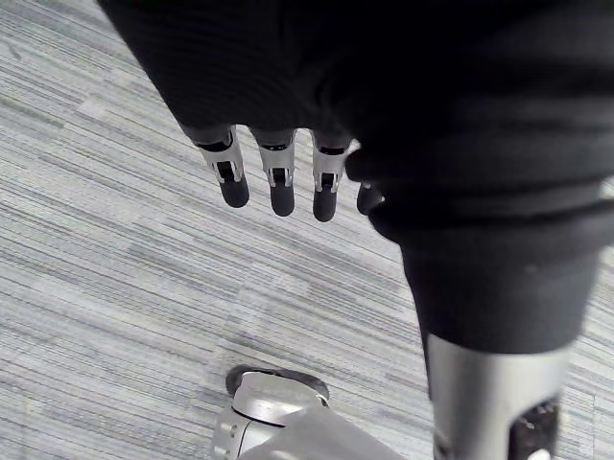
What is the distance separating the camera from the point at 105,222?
0.540m

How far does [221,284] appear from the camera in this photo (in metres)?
0.566

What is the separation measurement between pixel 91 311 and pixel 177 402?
21.8 cm

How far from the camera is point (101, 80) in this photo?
61.3 cm

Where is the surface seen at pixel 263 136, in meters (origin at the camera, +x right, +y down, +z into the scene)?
(-0.022, -0.044, 0.119)

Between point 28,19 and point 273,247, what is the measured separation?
0.748m

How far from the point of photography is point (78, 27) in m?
0.632

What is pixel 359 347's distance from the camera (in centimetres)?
61.0

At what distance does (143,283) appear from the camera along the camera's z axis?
530mm

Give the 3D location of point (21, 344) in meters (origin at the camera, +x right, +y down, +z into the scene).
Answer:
(-0.482, 0.169, 0.459)

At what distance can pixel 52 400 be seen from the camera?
1.484 feet

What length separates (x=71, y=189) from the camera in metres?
0.541

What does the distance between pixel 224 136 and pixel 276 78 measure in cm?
5.6

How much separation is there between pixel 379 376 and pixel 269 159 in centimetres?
58.5

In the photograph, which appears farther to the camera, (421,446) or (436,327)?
(421,446)

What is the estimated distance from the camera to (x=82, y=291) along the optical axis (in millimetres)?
502

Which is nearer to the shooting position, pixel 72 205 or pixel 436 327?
pixel 436 327

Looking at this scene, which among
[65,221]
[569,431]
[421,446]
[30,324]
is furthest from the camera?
[569,431]

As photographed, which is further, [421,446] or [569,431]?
[569,431]

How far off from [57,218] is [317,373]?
569 mm

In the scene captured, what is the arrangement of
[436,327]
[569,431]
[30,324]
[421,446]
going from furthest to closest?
[569,431] > [421,446] > [30,324] > [436,327]

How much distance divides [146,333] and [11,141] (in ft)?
1.486

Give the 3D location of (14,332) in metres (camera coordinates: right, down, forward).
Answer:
(-0.495, 0.149, 0.461)
